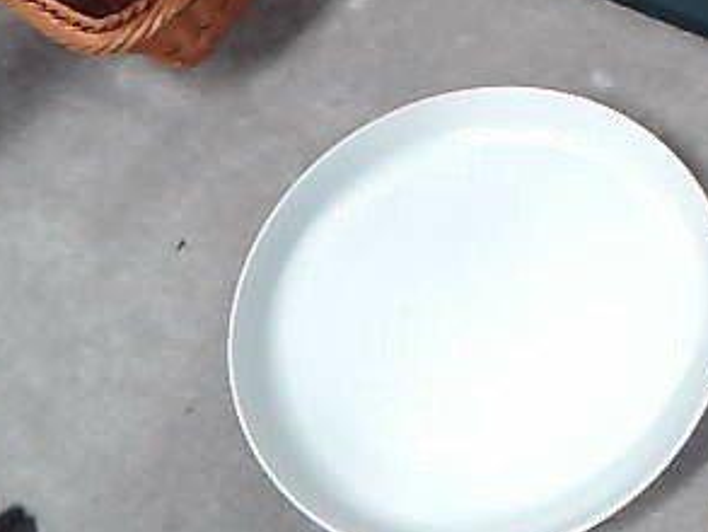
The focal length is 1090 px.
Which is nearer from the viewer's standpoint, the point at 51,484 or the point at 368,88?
the point at 51,484

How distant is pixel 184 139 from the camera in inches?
19.60

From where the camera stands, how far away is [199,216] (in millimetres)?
475

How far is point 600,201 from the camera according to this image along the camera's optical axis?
1.328 feet

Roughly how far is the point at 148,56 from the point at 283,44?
0.235 ft

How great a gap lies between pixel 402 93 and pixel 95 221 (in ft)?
0.49

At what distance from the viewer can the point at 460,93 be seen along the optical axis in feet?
1.42

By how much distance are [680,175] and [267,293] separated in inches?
6.44

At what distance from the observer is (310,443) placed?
40.2 cm

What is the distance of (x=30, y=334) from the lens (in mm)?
478

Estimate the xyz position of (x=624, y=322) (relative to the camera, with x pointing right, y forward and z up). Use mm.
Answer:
(95, 382, -20)

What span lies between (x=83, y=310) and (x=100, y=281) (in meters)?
0.01

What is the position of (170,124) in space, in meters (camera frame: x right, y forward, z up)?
(-0.085, 0.505, 0.065)

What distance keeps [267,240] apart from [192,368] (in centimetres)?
6.0

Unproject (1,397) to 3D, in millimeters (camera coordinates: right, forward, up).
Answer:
(-151, 469, -56)

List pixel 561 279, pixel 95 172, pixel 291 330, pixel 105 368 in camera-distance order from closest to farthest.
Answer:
pixel 561 279 < pixel 291 330 < pixel 105 368 < pixel 95 172

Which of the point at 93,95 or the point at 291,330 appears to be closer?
the point at 291,330

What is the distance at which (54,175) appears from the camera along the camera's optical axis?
0.52 metres

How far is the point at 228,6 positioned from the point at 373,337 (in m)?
0.18

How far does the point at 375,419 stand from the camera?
39.9 cm

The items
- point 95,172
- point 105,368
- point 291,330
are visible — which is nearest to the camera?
point 291,330

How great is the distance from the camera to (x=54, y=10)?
18.51 inches
